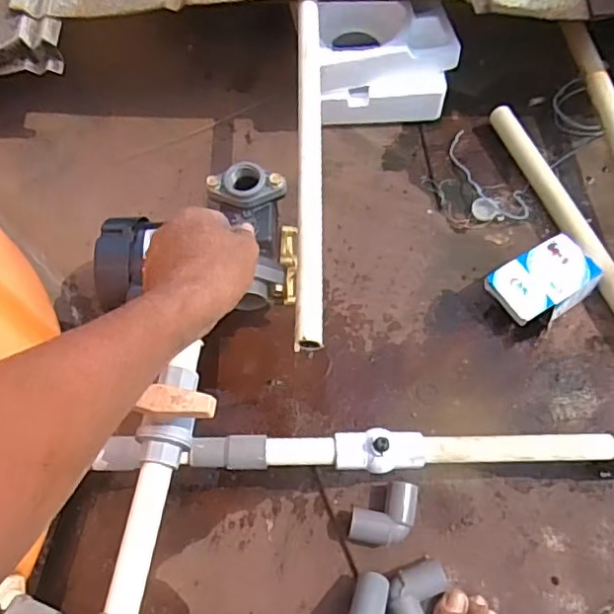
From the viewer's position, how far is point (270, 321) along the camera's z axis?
30.56 inches

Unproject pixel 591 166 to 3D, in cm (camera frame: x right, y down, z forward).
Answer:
(41.4, -20.5, 86.9)

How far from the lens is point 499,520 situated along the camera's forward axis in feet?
2.137

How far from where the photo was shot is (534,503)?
2.162 feet

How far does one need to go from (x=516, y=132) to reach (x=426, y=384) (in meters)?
0.401

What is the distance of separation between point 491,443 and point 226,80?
72.0 centimetres

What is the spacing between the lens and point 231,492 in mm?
680

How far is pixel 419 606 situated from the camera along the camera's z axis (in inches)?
23.47

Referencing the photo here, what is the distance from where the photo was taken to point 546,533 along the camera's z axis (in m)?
0.643

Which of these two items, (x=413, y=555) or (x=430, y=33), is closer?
(x=413, y=555)

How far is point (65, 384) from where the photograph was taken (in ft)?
0.972

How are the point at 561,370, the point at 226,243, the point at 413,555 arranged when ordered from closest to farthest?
the point at 226,243
the point at 413,555
the point at 561,370

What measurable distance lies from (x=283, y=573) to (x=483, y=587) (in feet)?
0.694

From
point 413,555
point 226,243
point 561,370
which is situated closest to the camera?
point 226,243

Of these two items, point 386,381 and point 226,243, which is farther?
point 386,381

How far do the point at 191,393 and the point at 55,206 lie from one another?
0.539 meters

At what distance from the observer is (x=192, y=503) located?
0.675 meters

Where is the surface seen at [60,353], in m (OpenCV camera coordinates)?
(-0.130, 0.025, 0.310)

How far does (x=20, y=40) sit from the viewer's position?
0.820m

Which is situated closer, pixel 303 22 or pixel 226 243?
pixel 226 243

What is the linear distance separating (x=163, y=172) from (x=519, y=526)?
2.260 ft

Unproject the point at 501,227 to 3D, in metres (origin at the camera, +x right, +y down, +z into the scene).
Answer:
(0.273, -0.111, 0.836)

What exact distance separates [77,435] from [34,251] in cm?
63.6
